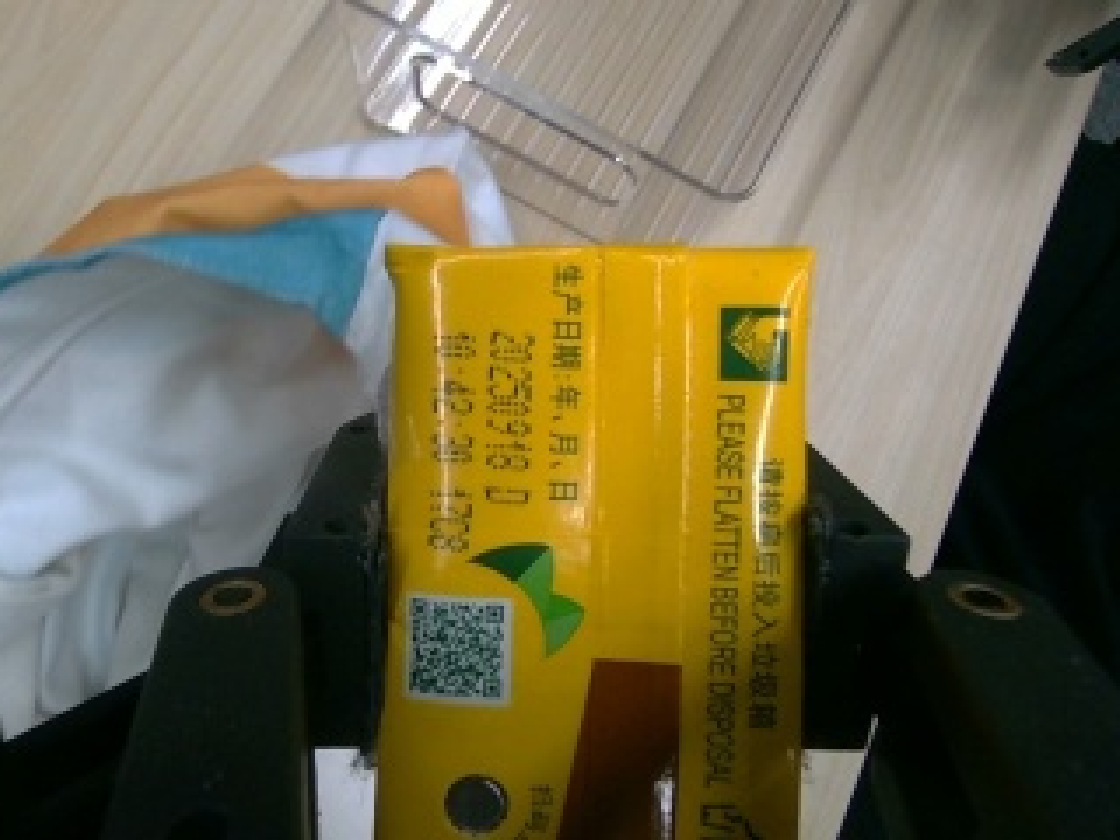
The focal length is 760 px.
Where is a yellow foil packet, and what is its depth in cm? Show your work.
Pixel: (593, 719)
Opposite edges: (394, 540), (800, 548)
Span in the image = √((800 - 394)² + (548 - 540)²) = 406 px
Real span ≈ 4.2 cm
Depth = focal length × real span / span in the image = 760 × 4.2 / 406 = 7.9 cm
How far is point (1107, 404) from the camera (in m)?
0.38
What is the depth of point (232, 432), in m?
0.21
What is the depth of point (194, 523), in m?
0.27
